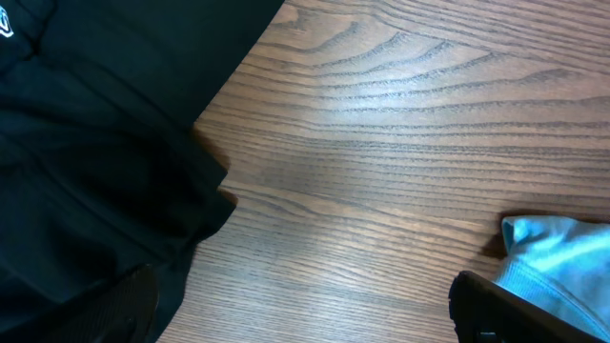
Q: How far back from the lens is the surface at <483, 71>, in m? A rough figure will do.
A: Approximately 0.21 metres.
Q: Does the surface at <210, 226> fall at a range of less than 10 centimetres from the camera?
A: Nope.
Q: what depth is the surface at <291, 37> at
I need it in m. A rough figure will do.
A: Maybe 0.20 metres.
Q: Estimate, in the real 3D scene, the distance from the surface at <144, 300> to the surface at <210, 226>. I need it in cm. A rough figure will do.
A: 13 centimetres
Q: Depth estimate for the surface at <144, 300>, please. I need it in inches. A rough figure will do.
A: It's 3 inches away.
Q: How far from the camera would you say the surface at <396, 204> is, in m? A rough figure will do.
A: The camera is 0.23 metres from the surface at <396, 204>.
